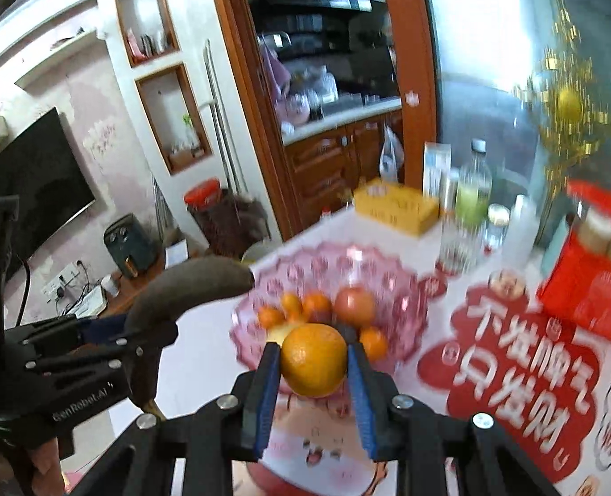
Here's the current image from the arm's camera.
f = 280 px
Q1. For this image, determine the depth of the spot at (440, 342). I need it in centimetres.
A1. around 34.7 centimetres

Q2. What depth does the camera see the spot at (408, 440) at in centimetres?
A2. around 5.6 centimetres

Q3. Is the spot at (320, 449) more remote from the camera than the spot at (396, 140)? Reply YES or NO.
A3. NO

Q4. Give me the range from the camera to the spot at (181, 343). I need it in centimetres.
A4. around 43.7 centimetres

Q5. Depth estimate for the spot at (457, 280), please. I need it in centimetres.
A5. around 43.1 centimetres

